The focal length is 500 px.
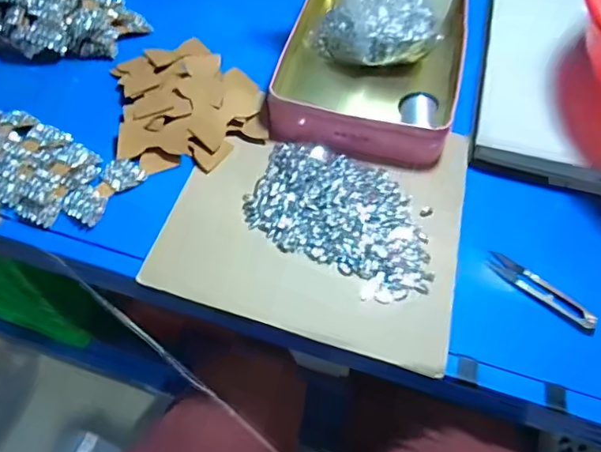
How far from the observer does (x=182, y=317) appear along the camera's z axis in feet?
2.39

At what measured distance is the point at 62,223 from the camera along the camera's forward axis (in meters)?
0.50

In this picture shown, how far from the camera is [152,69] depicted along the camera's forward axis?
61.8cm

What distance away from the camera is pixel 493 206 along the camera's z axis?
0.68 metres

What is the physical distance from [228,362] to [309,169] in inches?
13.23

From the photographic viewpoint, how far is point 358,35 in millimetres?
603

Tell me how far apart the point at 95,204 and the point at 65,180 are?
0.04 meters

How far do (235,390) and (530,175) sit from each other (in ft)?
1.55

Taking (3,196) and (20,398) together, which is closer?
(3,196)

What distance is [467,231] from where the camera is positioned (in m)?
0.71

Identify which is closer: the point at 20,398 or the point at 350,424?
the point at 350,424

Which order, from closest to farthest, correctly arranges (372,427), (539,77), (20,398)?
(539,77) < (372,427) < (20,398)

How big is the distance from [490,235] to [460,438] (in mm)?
316

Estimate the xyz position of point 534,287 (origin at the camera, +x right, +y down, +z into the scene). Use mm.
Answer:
(215, 55, 494)

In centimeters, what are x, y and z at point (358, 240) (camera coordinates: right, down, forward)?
(5.5, 1.3, 49.9)

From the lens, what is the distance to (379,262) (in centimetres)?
49.3

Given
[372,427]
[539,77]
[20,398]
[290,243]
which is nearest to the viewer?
[290,243]

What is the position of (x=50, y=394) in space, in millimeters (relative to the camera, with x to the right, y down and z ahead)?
(-524, 350, 1019)

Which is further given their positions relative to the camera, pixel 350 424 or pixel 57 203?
pixel 350 424

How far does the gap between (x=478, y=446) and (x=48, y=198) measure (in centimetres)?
46.5

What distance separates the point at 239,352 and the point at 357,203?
32.6 cm

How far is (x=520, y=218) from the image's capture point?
0.66 meters

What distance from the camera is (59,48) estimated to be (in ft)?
2.02
